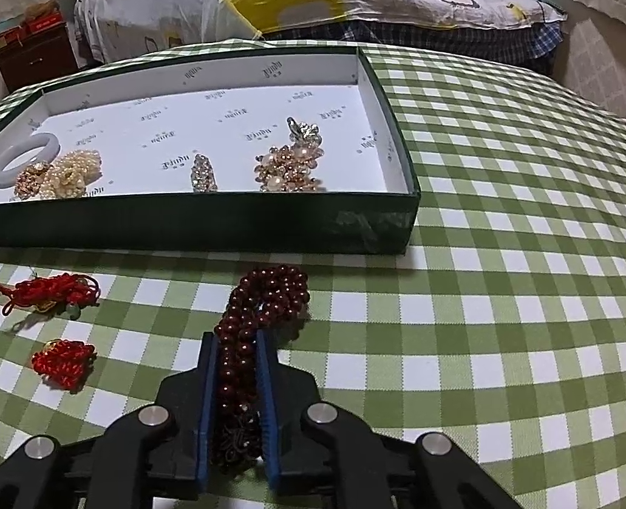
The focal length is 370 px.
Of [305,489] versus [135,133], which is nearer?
[305,489]

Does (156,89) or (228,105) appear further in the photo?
(156,89)

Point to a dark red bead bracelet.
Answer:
(268,294)

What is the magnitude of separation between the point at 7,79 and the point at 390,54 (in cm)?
208.3

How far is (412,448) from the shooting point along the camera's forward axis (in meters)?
0.07

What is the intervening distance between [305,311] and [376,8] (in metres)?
0.67

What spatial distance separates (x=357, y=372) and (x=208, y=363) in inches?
2.30

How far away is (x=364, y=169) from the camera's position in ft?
0.70

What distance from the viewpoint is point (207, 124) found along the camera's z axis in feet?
0.84

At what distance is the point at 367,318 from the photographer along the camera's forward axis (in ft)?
0.48

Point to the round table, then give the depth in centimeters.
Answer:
[551, 261], 16.8 centimeters

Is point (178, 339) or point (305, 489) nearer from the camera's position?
point (305, 489)

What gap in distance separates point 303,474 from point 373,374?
7.0cm

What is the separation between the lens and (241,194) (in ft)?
0.47

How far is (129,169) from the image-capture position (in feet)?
0.72

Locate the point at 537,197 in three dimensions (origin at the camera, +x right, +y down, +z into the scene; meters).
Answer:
(0.145, -0.035, 0.204)

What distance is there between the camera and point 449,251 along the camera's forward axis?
172mm

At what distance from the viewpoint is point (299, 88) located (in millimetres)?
297

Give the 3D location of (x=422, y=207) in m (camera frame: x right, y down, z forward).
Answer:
(0.060, -0.025, 0.193)
